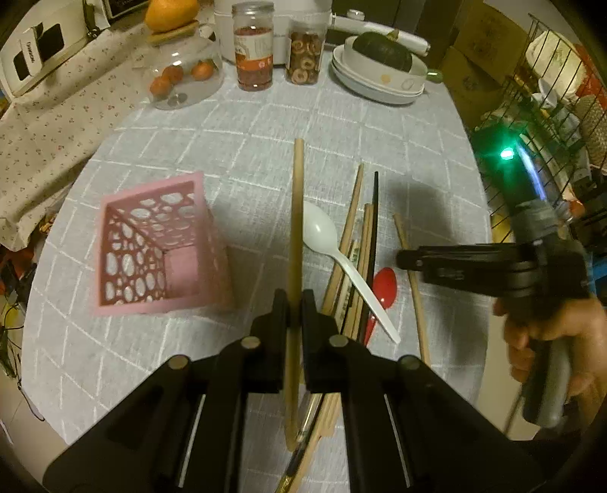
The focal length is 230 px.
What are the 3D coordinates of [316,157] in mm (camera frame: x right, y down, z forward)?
(28, -96, 262)

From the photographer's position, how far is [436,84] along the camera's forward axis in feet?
1.266

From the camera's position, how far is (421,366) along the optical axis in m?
0.061

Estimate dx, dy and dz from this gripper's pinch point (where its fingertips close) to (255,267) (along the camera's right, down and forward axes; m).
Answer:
(-0.034, -0.009, 0.078)

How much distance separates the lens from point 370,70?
0.875ft

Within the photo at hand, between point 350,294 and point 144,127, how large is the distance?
36.0 centimetres

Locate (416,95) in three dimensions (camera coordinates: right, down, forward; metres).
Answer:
(0.206, -0.239, 0.295)

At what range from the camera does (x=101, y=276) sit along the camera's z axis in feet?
0.329

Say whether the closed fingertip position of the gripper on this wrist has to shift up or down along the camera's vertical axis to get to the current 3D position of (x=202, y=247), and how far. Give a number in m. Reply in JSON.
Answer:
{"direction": "up", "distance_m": 0.031}

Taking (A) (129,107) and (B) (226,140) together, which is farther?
(A) (129,107)

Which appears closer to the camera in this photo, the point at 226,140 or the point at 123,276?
the point at 123,276

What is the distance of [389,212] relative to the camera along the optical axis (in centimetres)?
24.1

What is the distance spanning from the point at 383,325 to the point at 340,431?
10.9 centimetres

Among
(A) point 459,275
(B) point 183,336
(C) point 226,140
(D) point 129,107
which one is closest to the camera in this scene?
(A) point 459,275

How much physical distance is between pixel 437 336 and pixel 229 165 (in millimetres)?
293

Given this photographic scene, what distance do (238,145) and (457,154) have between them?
33.7 cm

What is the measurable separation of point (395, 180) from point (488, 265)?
188mm

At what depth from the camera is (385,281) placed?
209 mm

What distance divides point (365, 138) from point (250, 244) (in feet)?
0.675

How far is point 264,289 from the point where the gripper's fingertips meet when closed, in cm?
7.6

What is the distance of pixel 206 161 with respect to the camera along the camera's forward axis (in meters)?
0.250

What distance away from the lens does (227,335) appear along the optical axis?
184mm

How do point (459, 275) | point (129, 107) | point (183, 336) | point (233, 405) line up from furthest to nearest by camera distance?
point (129, 107) → point (183, 336) → point (459, 275) → point (233, 405)

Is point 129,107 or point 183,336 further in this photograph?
point 129,107

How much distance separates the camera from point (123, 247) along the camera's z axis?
130 mm

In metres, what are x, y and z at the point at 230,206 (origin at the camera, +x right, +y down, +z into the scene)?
(-0.064, -0.033, 0.229)

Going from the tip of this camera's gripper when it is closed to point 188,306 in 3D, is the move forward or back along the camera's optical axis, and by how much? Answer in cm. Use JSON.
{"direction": "back", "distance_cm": 3.1}
